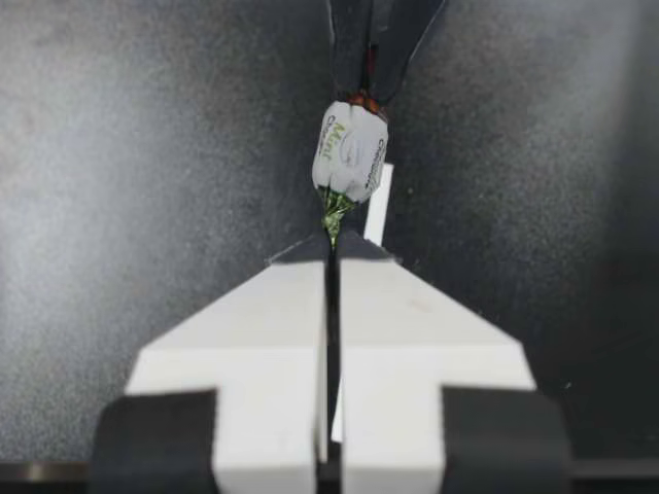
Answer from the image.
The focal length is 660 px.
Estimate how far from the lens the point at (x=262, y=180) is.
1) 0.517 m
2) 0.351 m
2) 0.351 m
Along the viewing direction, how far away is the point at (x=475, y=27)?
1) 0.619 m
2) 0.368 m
2) 0.368 m
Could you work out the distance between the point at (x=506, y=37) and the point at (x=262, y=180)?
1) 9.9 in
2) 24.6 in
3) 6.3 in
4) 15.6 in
3) 6.3 in
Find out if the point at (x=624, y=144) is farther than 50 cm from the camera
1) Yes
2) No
2) No
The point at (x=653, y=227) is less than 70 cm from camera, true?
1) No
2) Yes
2) Yes
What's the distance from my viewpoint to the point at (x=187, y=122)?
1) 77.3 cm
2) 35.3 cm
2) 35.3 cm
